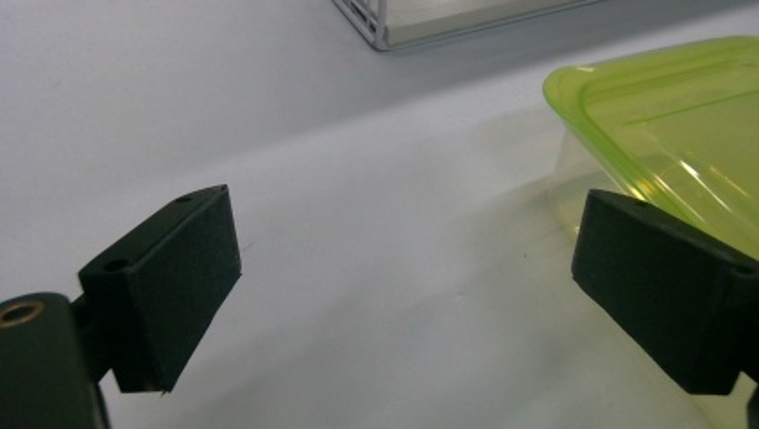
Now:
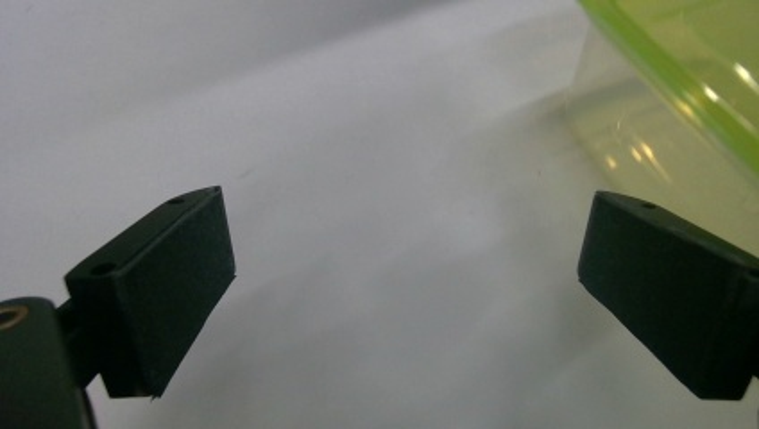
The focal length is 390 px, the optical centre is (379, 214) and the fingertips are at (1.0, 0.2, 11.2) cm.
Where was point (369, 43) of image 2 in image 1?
[370, 126]
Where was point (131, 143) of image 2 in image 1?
[139, 213]
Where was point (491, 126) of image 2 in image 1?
[480, 207]
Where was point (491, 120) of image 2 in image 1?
[480, 202]
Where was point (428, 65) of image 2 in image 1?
[423, 147]
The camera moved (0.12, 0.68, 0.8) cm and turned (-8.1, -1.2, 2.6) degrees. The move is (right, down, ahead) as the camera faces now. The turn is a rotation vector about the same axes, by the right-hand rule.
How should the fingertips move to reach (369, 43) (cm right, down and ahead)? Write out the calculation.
Same point in image 1: (370, 126)
Lens distortion: small
With the camera's turn undone = (370, 126) rotated by (8.1, 1.2, -2.6) degrees = (373, 66)
Shift in y = 66 − 43 = 23 px
Pixels from centre = 66 − 214 = -148 px
Depth = (focal length × move down − pixels from centre × move ahead) / shift = (390 × 0.68 − (-148) × 0.8) / 23 = (265.2 − (-118.4)) / 23 = 383.6 / 23 = 16.7 cm
Right of the camera = (x − centre x) × depth / focal length = (369 − 379) × 16.7 / 390 = -0.4 cm
Down from the camera = (y − centre y) × depth / focal length = (43 − 214) × 16.7 / 390 = -7.3 cm
Offset = (right, down, depth) − fingertips = (-0.4, -7.3, 16.7) − (1.0, 0.2, 11.2) = (-1.4, -7.5, 5.5) cm
Between the fingers? no
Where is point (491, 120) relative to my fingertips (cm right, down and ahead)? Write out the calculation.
Same point in image 1: (480, 202)
Lens distortion: small
With the camera's turn undone = (480, 202) rotated by (8.1, 1.2, -2.6) degrees = (488, 141)
Shift in y = 141 − 120 = 21 px
Pixels from centre = 141 − 214 = -73 px
Depth = (focal length × move down − pixels from centre × move ahead) / shift = (390 × 0.68 − (-73) × 0.8) / 21 = (265.2 − (-58.4)) / 21 = 323.6 / 21 = 15.4 cm
Right of the camera = (x − centre x) × depth / focal length = (491 − 379) × 15.4 / 390 = 4.4 cm
Down from the camera = (y − centre y) × depth / focal length = (120 − 214) × 15.4 / 390 = -3.7 cm
Offset = (right, down, depth) − fingertips = (4.4, -3.7, 15.4) − (1.0, 0.2, 11.2) = (3.4, -3.9, 4.2) cm
Between the fingers? no
